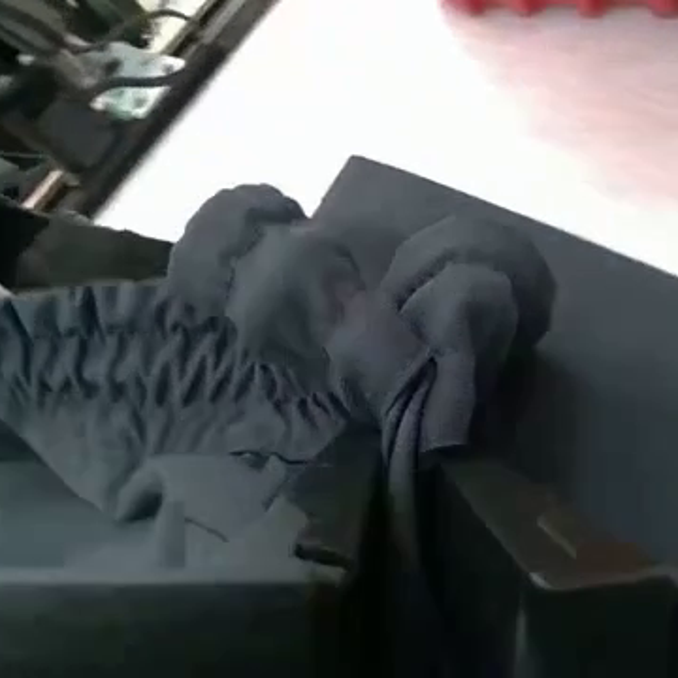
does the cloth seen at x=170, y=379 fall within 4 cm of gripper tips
No

